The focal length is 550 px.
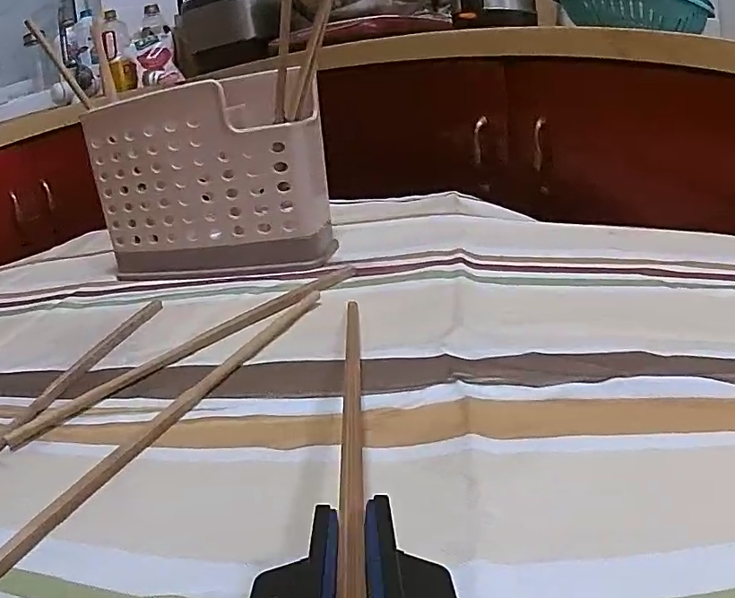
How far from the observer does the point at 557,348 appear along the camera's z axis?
0.851 feet

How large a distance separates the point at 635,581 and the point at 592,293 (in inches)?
8.36

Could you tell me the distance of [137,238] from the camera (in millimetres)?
422

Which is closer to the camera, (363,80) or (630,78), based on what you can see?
(630,78)

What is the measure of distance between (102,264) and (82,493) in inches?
13.84

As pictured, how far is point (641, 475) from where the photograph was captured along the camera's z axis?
0.17m

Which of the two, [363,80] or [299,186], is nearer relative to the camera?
[299,186]

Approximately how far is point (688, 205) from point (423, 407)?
539 millimetres

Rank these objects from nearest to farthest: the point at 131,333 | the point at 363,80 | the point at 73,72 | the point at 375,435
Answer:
the point at 375,435, the point at 131,333, the point at 363,80, the point at 73,72

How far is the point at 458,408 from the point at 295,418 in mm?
69

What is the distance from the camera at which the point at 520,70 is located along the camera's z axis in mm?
653

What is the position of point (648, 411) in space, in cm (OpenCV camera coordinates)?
(11.9, 4.3, 20.6)

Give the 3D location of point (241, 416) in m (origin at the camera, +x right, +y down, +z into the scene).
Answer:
(-0.055, 0.051, 0.233)

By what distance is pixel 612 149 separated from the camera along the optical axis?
0.62 m

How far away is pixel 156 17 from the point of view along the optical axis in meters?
1.32

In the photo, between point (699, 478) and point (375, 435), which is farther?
point (375, 435)

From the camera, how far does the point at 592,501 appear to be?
16.6cm

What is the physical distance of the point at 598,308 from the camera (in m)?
0.30

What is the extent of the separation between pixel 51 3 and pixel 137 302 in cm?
167.3

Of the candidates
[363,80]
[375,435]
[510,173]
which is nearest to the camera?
[375,435]

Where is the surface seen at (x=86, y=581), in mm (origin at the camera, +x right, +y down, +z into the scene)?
(-95, 91, 149)

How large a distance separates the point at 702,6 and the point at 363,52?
23.37 inches

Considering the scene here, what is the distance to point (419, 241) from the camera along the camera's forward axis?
1.392 feet
